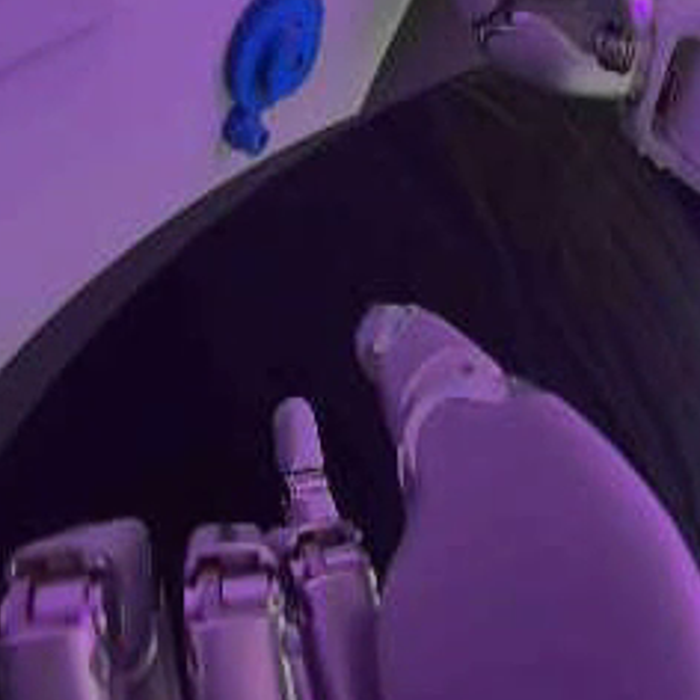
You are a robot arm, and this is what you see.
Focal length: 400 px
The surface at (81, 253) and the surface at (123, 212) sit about 1.1 inches from each other.
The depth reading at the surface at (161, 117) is 7.0 inches.
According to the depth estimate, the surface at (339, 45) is 10.3 inches from the camera.
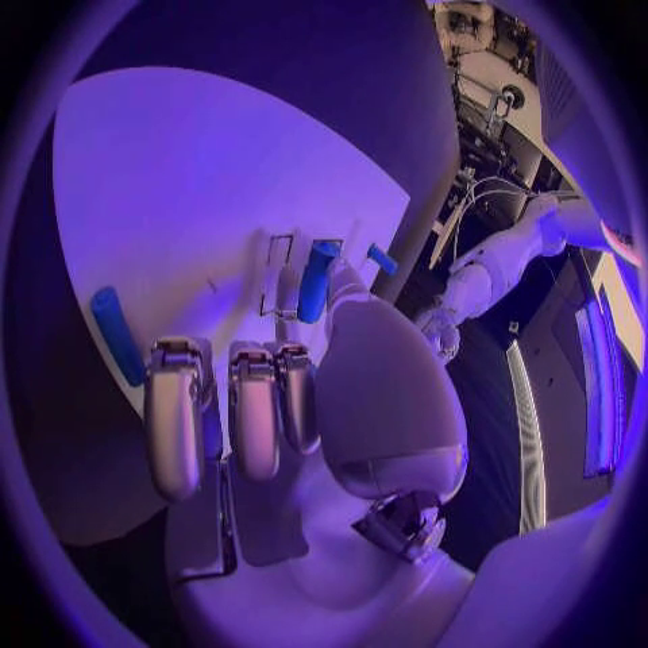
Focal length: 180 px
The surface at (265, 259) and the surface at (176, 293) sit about 2.6 inches from each other.
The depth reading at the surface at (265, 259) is 5.1 inches.
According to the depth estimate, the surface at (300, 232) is 5.6 inches from the camera.
